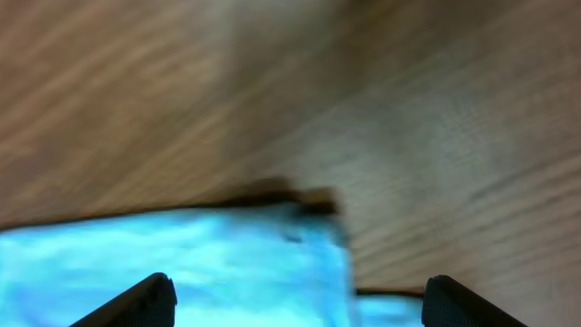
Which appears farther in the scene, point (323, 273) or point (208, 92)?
point (323, 273)

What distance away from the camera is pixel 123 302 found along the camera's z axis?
0.242 feet

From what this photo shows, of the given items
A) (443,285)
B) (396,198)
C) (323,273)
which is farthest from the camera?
(323,273)

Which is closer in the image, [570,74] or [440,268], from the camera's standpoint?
[570,74]

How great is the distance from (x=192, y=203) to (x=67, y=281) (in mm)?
105

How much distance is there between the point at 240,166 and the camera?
152 mm

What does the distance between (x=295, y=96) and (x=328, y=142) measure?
2.3 cm

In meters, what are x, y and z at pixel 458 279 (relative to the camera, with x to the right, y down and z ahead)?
(0.084, 0.058, 0.175)

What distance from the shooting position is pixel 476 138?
13.1 centimetres

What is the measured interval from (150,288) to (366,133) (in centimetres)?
9.1

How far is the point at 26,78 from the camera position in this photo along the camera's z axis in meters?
0.141

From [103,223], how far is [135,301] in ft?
0.404

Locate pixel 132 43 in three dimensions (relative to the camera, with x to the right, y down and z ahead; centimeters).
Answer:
(-5.7, -4.3, 12.8)

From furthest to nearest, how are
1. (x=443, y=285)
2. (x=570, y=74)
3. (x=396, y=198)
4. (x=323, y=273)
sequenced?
(x=323, y=273), (x=396, y=198), (x=570, y=74), (x=443, y=285)

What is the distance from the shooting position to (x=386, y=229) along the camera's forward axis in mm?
162

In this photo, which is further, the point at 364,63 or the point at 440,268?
the point at 440,268

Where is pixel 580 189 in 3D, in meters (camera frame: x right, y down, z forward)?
(0.117, 0.011, 0.138)

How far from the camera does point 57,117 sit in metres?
0.150

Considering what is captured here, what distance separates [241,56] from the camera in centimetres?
12.5

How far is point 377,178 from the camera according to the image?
0.483ft

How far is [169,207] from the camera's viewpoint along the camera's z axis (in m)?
0.171

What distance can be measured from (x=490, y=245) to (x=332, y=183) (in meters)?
0.080

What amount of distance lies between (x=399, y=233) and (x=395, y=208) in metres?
0.015
